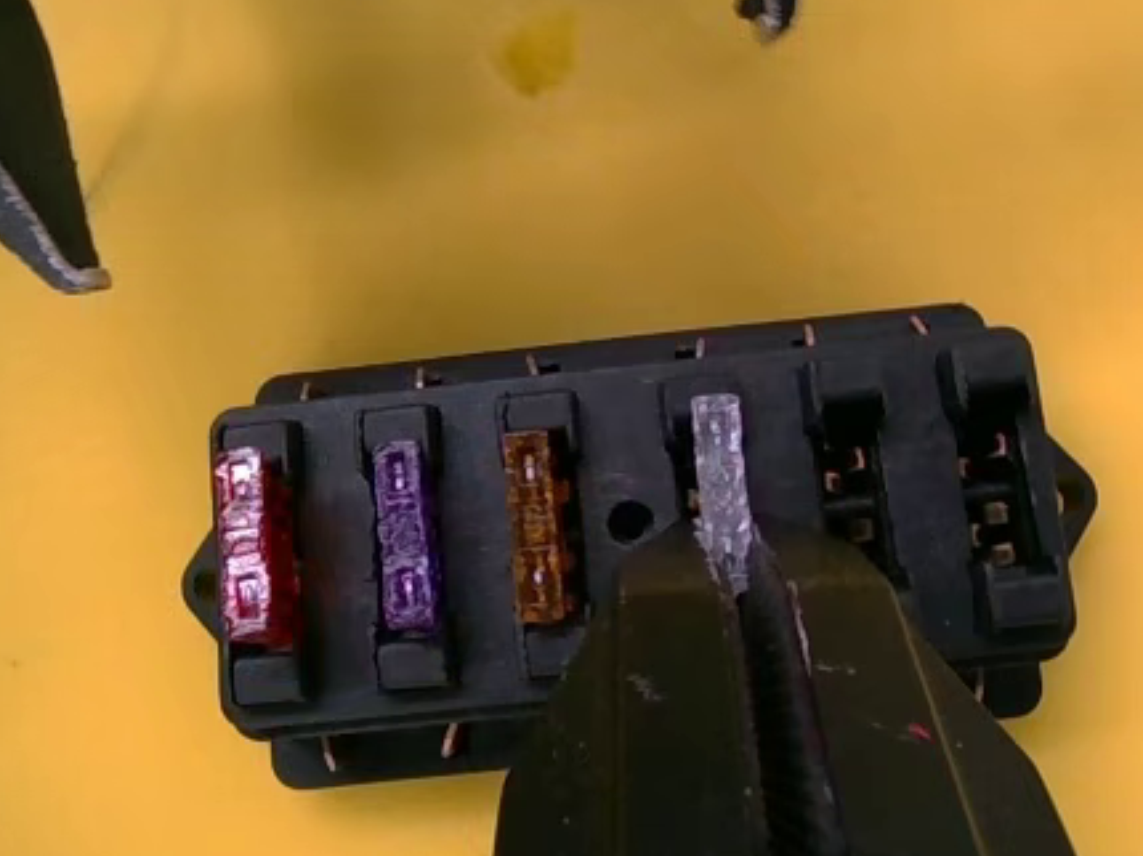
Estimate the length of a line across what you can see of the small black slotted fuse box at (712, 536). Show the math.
Real size ≈ 11.0 cm
Opposite edges: (184, 591), (1093, 498)
Size in pixels = √((1093 − 184)² + (591 − 498)²) = 914 px
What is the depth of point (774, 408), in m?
0.109
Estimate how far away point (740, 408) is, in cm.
10.9
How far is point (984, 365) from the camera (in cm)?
10.7
